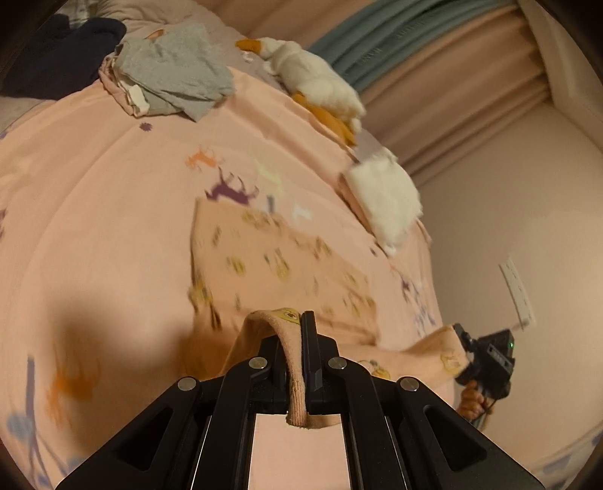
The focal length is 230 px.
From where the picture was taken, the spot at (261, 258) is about 0.326 metres away.
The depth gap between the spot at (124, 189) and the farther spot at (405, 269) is 0.557 metres.
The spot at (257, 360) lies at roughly 0.082 metres from the camera.
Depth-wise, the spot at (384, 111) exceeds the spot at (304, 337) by 1.056 metres.
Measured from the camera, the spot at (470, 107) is 1.009 metres away.
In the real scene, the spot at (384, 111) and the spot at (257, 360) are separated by 1.522 metres, point to point.
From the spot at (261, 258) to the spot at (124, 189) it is 0.212 metres.
